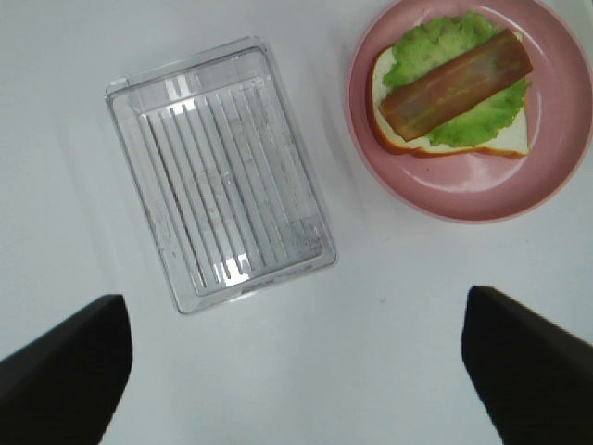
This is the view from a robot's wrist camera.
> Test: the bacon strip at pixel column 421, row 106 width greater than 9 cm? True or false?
false
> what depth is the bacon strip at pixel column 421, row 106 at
37.8 cm
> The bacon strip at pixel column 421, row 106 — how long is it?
12.3 cm
